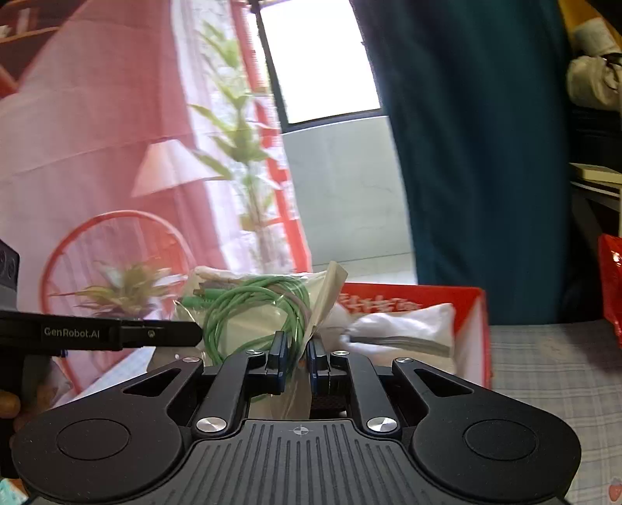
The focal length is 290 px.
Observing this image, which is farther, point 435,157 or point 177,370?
point 435,157

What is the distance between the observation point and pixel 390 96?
1.176 ft

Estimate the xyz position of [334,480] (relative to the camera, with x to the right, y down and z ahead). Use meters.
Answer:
(0.007, 0.037, 0.041)

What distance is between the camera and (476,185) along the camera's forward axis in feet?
1.16

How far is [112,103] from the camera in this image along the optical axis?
18.62 inches

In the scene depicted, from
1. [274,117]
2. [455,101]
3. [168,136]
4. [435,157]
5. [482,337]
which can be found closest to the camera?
[482,337]

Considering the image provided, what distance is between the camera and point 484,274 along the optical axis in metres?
0.40

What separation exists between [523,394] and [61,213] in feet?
2.72

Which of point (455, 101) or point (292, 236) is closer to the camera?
point (455, 101)

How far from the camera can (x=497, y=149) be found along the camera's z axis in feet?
0.99

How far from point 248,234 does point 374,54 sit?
0.66 m

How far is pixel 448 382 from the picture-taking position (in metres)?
0.07

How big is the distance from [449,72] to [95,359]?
0.83m

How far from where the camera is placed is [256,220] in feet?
3.02

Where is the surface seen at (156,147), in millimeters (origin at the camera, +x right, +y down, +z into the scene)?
(-339, -296, 594)

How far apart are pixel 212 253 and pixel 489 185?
0.68 metres

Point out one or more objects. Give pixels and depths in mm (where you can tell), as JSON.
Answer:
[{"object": "checked bed cover", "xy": [552, 361]}, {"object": "red box", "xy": [471, 323], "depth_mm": 286}, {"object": "plant", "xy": [241, 155], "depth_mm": 840}, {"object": "white-grey pouch", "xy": [404, 330]}]

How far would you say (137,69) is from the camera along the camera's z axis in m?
0.50
